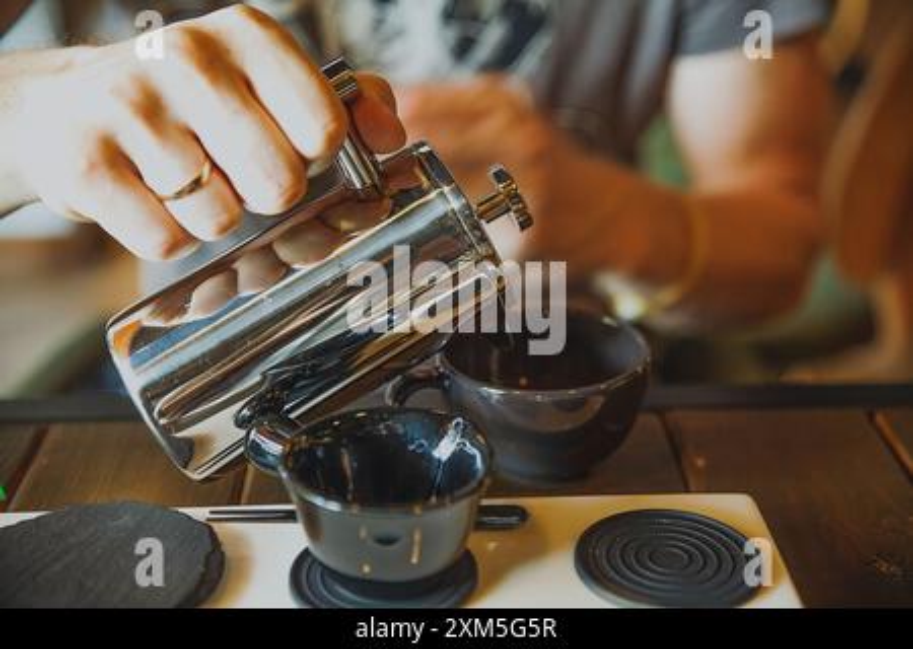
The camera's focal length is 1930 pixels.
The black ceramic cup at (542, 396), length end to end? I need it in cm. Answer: Approximately 12.8 cm.
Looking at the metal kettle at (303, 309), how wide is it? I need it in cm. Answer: Approximately 8.6 cm.
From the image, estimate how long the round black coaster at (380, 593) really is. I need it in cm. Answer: Approximately 8.1 cm.
